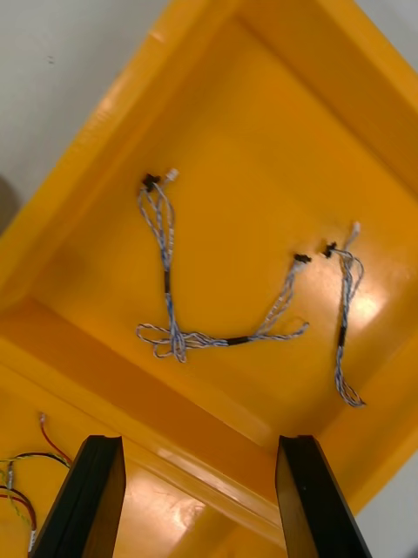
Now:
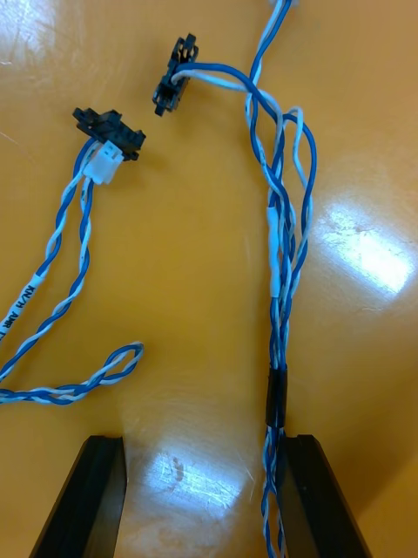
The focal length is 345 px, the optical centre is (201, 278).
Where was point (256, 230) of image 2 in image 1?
[340, 287]
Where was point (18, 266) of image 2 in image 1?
[274, 291]
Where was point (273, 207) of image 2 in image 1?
[346, 281]
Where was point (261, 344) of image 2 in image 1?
[337, 322]
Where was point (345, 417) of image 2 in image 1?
[359, 350]
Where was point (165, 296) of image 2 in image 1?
[312, 303]
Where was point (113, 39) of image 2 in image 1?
[312, 235]
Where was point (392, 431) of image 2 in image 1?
[374, 357]
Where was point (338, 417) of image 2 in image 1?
[357, 350]
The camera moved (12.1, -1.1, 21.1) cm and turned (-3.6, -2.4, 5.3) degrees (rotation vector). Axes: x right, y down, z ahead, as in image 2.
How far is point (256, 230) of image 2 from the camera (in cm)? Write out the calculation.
Match in image 1: (340, 287)
Lens distortion: small
Without the rotation = (340, 287) rotated by (3.6, 2.4, -5.3) degrees = (357, 251)
Shift in x = 357 - 256 = 101 px
Pixels from centre = 357 - 201 = 156 px
Depth = (focal length · move right - pixels from centre · move ahead) / shift = (345 · 12.1 - 156 · 21.1) / 101 = (4174.5 - 3291.6) / 101 = 882.9 / 101 = 8.7 cm
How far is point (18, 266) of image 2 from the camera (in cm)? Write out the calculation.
Match in image 1: (274, 291)
Lens distortion: small
Without the rotation = (274, 291) rotated by (3.6, 2.4, -5.3) degrees = (289, 262)
Shift in x = 289 - 18 = 271 px
Pixels from centre = 289 - 201 = 88 px
Depth = (focal length · move right - pixels from centre · move ahead) / shift = (345 · 12.1 - 88 · 21.1) / 271 = (4174.5 - 1856.8) / 271 = 2317.7 / 271 = 8.6 cm
